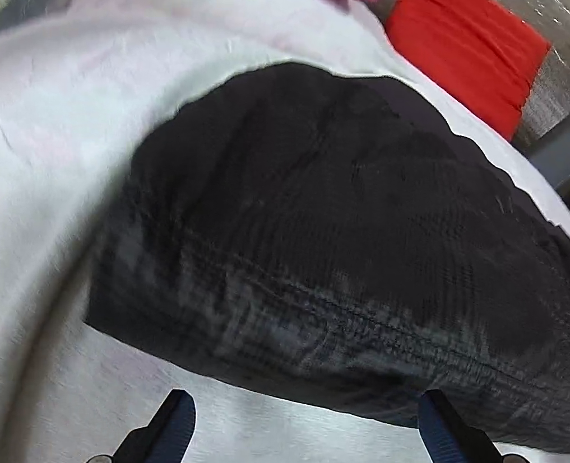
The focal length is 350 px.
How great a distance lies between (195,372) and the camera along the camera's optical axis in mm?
134

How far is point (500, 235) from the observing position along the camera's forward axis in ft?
0.660

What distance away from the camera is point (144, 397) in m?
0.128

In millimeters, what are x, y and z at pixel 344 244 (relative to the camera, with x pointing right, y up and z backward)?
(25, -5, -141)

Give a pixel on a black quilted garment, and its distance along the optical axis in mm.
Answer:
[339, 254], 136 mm

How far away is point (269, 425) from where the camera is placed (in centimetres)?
14.0

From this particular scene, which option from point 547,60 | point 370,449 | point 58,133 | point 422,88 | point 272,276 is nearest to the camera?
point 272,276

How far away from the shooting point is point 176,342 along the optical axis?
121 millimetres

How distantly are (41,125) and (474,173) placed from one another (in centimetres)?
31.5

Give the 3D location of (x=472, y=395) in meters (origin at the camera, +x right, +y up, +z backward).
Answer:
(0.087, -0.072, -0.127)

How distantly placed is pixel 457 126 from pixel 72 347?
53.0 centimetres

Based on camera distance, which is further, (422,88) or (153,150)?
(422,88)

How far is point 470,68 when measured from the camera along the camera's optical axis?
0.613 metres

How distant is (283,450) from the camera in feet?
0.441

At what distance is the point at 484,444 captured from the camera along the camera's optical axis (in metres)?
0.065

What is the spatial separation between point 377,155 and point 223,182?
108 mm

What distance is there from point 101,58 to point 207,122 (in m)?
0.199

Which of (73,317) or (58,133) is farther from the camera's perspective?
(58,133)
